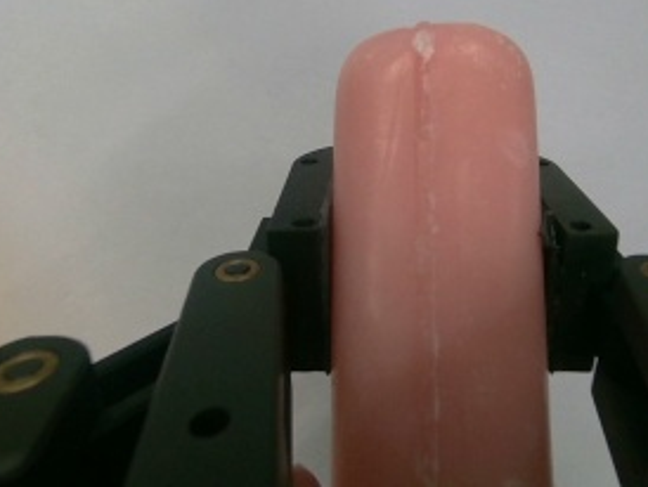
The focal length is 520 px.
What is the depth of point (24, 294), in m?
0.161
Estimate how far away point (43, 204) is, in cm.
16.9
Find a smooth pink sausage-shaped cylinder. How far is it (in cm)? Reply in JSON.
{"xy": [438, 287], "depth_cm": 7.4}
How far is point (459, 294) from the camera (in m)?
0.074
